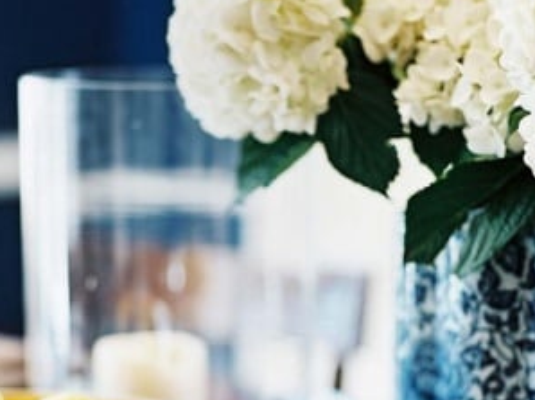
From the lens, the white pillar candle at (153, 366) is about 5.8 ft away.
